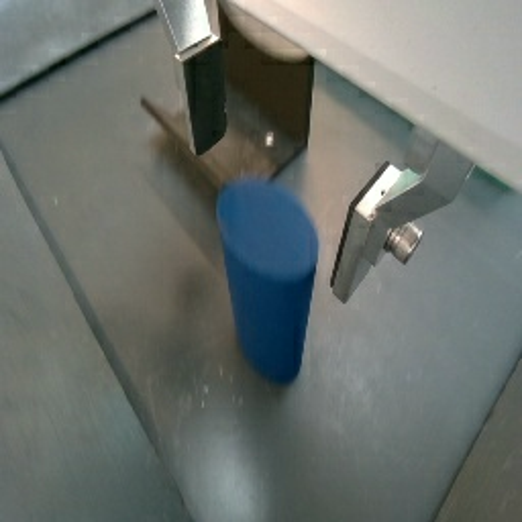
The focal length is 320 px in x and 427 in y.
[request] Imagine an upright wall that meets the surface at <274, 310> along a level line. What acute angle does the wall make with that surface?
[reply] around 1°
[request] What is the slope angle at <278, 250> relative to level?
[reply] around 1°
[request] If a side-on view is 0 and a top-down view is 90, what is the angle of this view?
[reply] around 56°
